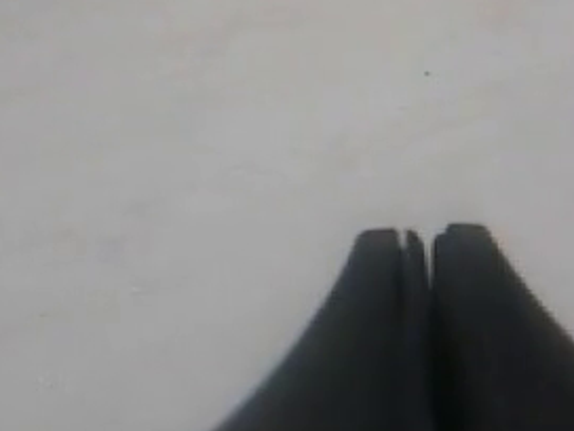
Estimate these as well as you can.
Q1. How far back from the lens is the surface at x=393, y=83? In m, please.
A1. Depth: 0.380 m.

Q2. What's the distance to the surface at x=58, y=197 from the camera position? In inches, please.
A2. 15.2 in or so.

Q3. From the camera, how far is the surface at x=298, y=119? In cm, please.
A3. Depth: 38.1 cm.

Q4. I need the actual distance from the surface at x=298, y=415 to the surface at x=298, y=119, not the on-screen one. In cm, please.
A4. 30.5 cm

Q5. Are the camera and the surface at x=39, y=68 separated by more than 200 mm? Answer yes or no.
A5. yes

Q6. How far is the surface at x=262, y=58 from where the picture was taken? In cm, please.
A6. About 39.5 cm.

